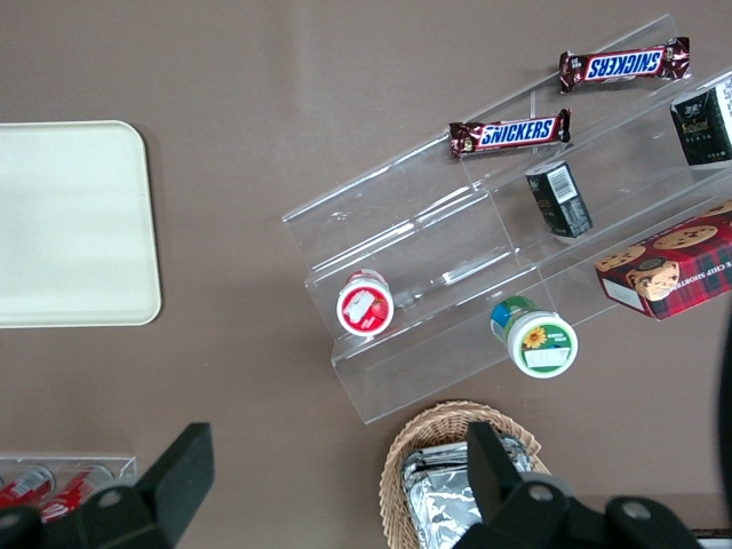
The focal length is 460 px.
**Could you estimate how far the surface at (x=564, y=111) is from the camera (inches)? A rough figure will do. Say it as you would aloud.**
twenty inches

**Looking at this photo, what's the depth of the surface at (x=558, y=404) (inches)? A rough figure will do. Say it as you would aloud.**
twenty-four inches

**Does the gap between the lens and the surface at (x=215, y=269) exceed 50 inches?**
no

**Estimate the camera's range to the surface at (x=286, y=336). I need it in inches. A rough figure will do. Say it as you would aloud.**
twenty-four inches

**Using depth, how far is the surface at (x=558, y=404) from the surface at (x=587, y=154) (inches)? A rough figure will do. Say it as you would aloud.**
thirteen inches

**What's the camera depth reading for the surface at (x=587, y=154) (inches)? A rough figure will do. Say it as you would aloud.**
twenty-two inches

**what is distance of the surface at (x=423, y=76) to the camera
I need it in inches. A rough figure will do. Say it as you would aloud.**
twenty-one inches

